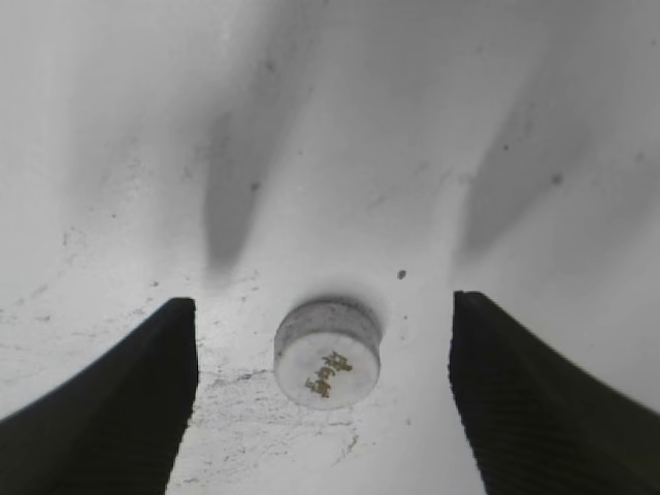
1. Where along the depth axis is the cap at (328, 354), counting from the camera, in inches?
5.2
2. What's the camera depth reading for pixel (585, 462), in inches?
2.5
3. I'm trying to figure out if pixel (339, 458) or pixel (248, 93) is closer to the camera. Which?
pixel (248, 93)
4. please estimate depth for pixel (254, 136)
I need it in inches.
4.5
5. Where along the depth axis is pixel (447, 424), counting from the camera, in inches?
6.4
